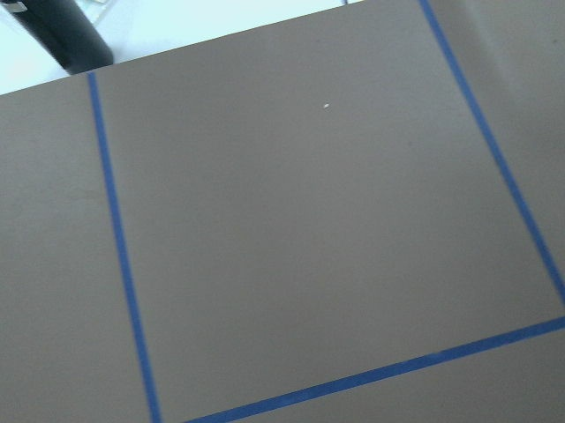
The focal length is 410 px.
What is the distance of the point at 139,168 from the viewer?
0.434m

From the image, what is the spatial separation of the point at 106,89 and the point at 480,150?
16.18 inches

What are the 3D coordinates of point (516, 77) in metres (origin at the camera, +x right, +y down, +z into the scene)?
(0.253, -0.149, 0.444)

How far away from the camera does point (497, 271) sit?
38.9 cm

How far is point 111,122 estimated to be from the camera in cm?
45.0

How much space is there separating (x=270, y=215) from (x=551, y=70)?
34.5 centimetres

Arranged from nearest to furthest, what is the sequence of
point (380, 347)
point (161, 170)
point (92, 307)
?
point (380, 347)
point (92, 307)
point (161, 170)

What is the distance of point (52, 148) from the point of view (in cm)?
44.4

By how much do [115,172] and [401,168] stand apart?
0.981 ft

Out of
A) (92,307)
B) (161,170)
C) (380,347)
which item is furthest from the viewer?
(161,170)

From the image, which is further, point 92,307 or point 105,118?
point 105,118

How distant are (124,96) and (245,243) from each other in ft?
0.719

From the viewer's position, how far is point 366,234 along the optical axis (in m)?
0.405

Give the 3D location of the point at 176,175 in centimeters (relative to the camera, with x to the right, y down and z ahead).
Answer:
(-11.2, -4.0, 43.0)

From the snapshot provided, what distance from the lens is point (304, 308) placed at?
1.269 ft

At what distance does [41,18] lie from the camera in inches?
18.68

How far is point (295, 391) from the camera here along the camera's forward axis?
365 mm

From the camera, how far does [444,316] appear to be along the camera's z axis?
1.244 ft

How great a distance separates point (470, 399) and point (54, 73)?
2.002 feet

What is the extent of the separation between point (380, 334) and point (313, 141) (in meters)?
0.204

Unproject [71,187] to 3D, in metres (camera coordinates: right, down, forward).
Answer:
(-0.222, -0.028, 0.432)

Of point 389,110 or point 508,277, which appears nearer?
point 508,277

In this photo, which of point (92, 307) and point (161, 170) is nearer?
point (92, 307)
